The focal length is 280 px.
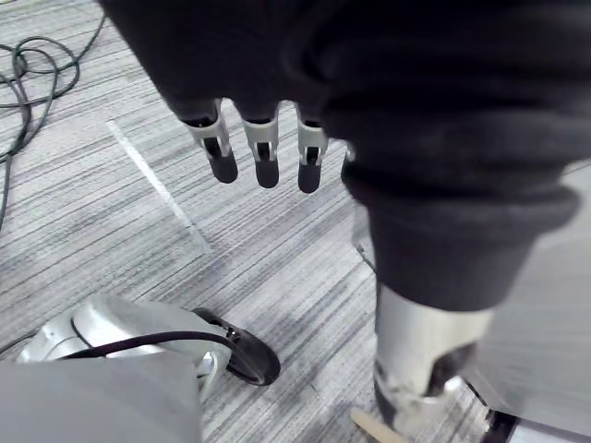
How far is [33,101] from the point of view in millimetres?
487

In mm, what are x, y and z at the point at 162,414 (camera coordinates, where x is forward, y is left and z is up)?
(154, 77, -103)

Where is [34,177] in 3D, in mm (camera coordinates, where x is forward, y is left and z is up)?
(459, 443, 85)

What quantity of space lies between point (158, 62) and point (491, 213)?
0.083 metres

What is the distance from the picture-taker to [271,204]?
22.37 inches

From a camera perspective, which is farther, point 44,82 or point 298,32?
point 44,82

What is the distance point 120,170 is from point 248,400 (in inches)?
18.07

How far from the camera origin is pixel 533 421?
50.9 centimetres

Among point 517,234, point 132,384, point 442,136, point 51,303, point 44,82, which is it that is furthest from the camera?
point 44,82

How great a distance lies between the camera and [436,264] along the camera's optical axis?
72 mm

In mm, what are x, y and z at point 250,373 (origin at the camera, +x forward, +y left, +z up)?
(455, 83, -236)

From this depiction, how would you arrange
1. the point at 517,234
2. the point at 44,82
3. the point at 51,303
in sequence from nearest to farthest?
the point at 517,234
the point at 51,303
the point at 44,82

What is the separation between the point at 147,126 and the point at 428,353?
1.993 ft

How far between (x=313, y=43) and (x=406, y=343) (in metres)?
0.096

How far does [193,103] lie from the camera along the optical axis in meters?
0.080

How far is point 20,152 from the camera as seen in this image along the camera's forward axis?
1.516 feet

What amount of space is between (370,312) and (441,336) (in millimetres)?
496

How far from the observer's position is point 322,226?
588 mm

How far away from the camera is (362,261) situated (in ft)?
1.934

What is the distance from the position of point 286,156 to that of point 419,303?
558 mm

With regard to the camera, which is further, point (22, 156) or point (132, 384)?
point (22, 156)

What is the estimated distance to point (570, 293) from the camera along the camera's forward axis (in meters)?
0.313

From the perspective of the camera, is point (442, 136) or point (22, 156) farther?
point (22, 156)
